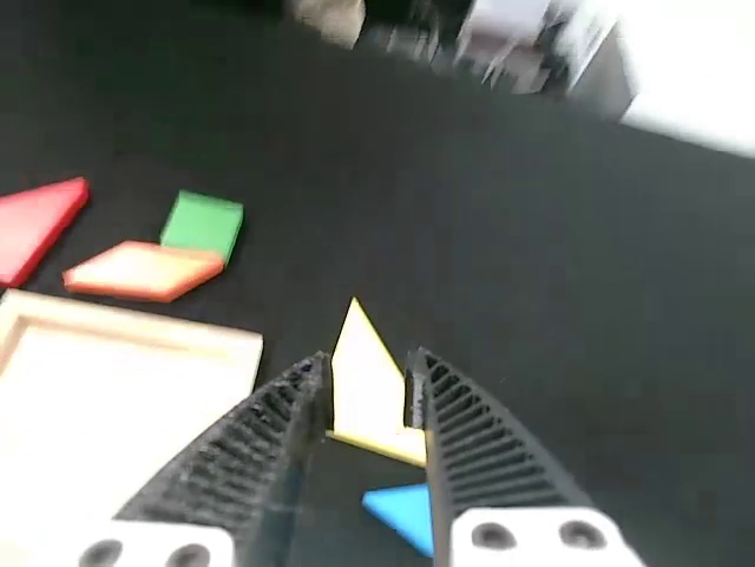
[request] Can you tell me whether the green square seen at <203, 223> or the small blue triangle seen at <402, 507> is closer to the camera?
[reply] small blue triangle
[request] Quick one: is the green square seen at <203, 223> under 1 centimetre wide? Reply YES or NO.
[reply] NO
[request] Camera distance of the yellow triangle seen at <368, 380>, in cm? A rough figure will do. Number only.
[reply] 26
